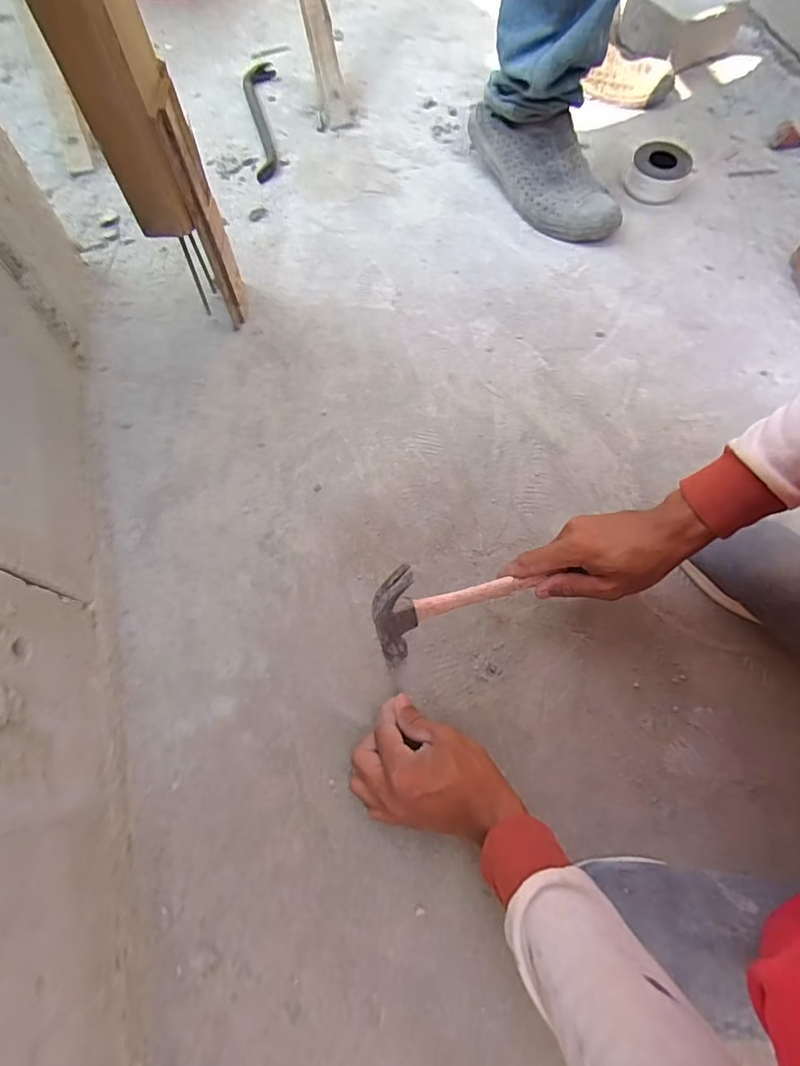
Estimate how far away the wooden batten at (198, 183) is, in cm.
55.9
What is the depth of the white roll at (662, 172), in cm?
75.0
